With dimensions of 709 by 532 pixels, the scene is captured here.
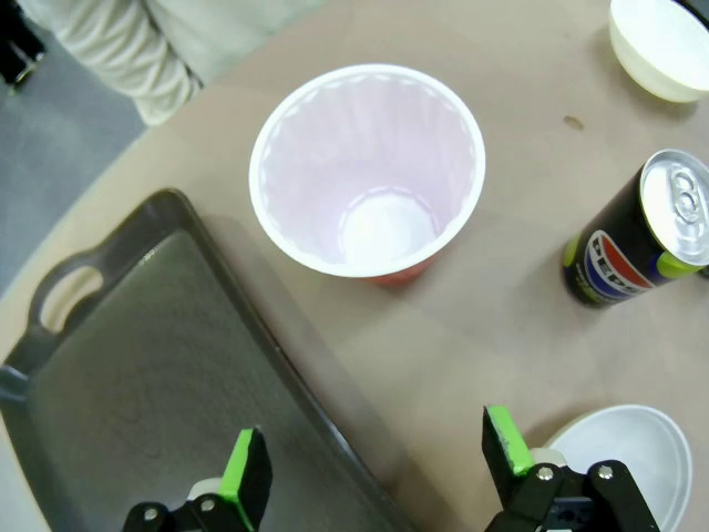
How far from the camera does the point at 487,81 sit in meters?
0.27

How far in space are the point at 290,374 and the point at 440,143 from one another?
6.35 inches

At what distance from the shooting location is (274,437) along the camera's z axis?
0.24m

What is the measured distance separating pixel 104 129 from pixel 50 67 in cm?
91.6

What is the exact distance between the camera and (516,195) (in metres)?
0.25

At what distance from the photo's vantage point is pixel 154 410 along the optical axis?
0.833ft

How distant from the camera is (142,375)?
262 mm

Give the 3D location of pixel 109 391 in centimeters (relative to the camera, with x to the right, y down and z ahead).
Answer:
(-19.1, 9.3, 26.4)

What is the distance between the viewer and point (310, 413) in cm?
23.6

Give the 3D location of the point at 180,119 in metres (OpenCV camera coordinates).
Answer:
(-0.151, -0.133, 0.310)

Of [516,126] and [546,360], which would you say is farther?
[516,126]

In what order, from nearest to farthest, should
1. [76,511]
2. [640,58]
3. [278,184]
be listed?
[278,184]
[640,58]
[76,511]

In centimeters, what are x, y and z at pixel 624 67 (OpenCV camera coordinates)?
(21.5, -16.3, 23.8)

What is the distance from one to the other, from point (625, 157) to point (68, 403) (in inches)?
19.12

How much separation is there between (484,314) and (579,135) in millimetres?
151

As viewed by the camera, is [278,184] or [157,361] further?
[157,361]

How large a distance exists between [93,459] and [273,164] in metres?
0.28

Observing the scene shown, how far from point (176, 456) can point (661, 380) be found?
335 millimetres

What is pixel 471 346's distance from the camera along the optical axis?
0.761ft

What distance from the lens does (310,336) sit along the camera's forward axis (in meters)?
0.25

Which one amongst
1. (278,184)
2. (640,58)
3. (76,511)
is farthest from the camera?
(76,511)

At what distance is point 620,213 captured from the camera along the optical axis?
0.14 metres

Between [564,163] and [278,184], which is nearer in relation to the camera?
[278,184]
